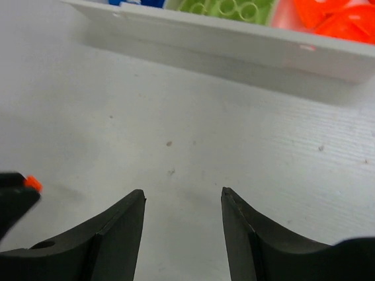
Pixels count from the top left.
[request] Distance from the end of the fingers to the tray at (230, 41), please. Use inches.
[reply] 4.7
